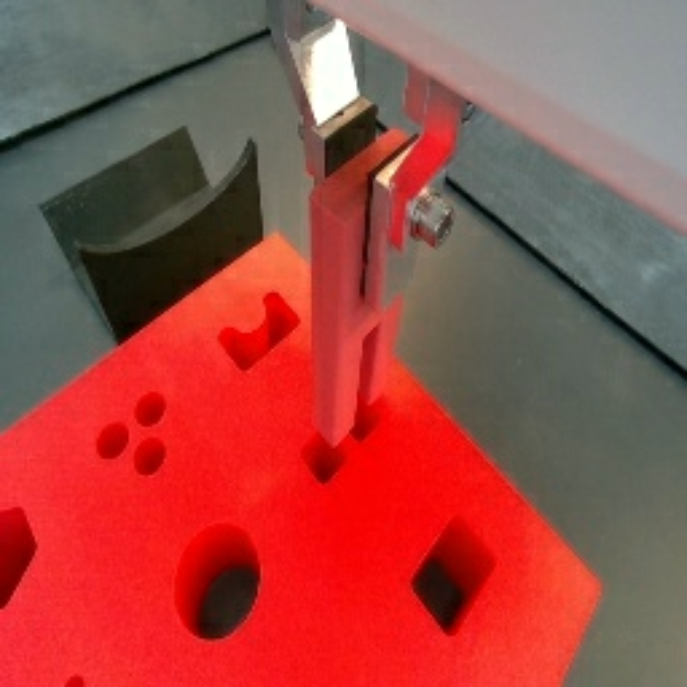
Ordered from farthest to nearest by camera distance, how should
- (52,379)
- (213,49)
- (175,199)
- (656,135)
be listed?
(213,49)
(175,199)
(52,379)
(656,135)

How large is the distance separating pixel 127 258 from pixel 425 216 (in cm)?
19.8

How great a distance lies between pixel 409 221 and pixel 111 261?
7.62 inches

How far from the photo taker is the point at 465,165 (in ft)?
1.25

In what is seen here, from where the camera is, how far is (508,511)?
19.7 cm

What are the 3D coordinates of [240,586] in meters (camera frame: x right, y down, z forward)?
(-0.048, 0.092, 0.213)

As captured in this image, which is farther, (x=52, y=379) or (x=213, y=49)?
(x=213, y=49)

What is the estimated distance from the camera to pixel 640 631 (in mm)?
223

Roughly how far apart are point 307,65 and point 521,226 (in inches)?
11.33

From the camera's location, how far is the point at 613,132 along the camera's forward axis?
0.07 metres

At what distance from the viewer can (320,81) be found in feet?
0.41

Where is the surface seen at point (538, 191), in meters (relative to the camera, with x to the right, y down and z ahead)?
(0.169, -0.097, 0.349)

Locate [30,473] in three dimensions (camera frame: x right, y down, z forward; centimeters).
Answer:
(-14.1, 4.4, 19.2)

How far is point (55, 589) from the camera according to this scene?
171 millimetres

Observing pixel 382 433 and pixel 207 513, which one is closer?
pixel 207 513

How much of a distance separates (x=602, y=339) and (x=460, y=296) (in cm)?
10.8

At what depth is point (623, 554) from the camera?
0.794ft

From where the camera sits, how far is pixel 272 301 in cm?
25.4

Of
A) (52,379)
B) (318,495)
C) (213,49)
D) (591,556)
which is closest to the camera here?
(318,495)

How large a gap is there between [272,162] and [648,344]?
332 millimetres

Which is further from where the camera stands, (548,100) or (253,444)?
(253,444)

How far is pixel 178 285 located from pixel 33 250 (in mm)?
139

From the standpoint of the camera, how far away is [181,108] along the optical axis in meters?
0.43
